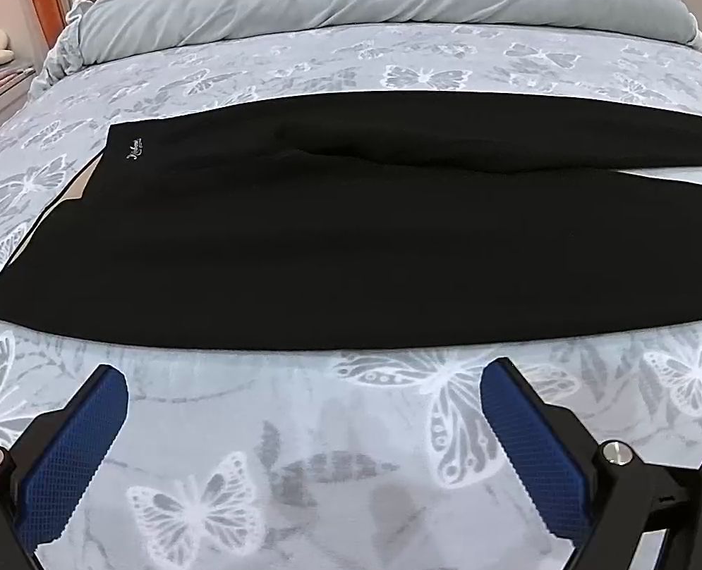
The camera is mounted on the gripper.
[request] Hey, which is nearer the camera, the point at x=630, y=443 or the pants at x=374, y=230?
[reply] point at x=630, y=443
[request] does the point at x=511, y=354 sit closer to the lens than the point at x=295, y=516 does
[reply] no
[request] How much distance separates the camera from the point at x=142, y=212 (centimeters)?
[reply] 34.4
